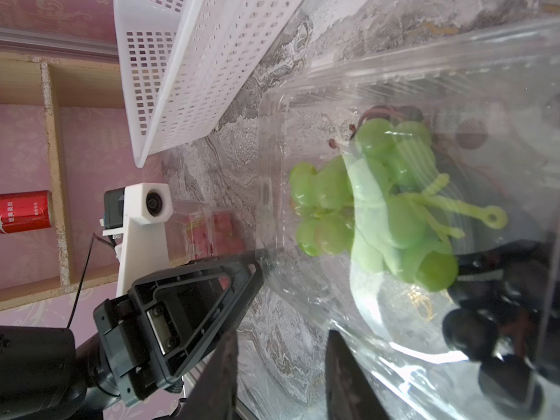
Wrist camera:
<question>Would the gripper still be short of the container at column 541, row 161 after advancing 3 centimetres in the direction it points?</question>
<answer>yes</answer>
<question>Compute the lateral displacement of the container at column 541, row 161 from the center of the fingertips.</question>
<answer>Roughly 11.6 centimetres right.</answer>
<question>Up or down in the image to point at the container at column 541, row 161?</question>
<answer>Shift up, then it points at the container at column 541, row 161.</answer>
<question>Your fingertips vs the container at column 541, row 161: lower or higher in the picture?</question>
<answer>The fingertips are lower in the picture.</answer>
